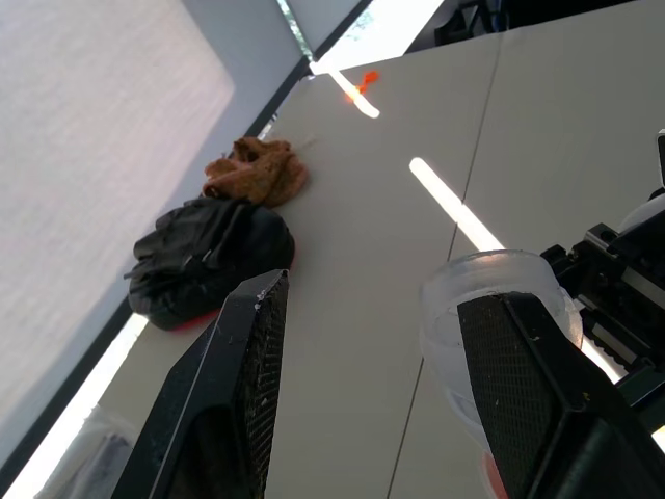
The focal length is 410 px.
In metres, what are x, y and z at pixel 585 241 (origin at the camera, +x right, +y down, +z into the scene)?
(0.115, -0.005, 0.186)

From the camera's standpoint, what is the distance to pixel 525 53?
585mm

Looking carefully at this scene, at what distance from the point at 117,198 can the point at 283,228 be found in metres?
0.38

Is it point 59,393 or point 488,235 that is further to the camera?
point 59,393

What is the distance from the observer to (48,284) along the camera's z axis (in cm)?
62.6

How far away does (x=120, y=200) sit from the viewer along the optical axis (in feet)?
2.34

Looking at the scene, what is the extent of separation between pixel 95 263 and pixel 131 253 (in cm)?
6.6

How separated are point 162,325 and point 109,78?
0.46 meters

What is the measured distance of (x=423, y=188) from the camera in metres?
0.50

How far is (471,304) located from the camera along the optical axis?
9.5cm

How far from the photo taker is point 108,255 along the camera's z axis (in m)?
0.70

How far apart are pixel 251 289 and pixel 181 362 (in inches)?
0.79

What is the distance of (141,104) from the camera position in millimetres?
742

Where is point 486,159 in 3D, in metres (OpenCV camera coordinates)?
(0.183, -0.111, 0.484)

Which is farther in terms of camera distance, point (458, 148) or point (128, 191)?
point (128, 191)

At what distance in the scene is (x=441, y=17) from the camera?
3.689ft

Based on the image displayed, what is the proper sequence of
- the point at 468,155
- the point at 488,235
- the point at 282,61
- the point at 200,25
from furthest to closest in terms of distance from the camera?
1. the point at 282,61
2. the point at 200,25
3. the point at 468,155
4. the point at 488,235

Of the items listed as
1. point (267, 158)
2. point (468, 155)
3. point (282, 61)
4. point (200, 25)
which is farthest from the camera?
point (282, 61)

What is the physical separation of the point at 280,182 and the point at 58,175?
0.35m

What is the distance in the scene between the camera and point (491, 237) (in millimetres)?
415

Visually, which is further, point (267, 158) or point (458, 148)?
point (267, 158)

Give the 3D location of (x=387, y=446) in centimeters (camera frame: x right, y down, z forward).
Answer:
(4.4, 15.7, 33.2)

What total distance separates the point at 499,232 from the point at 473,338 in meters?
0.35
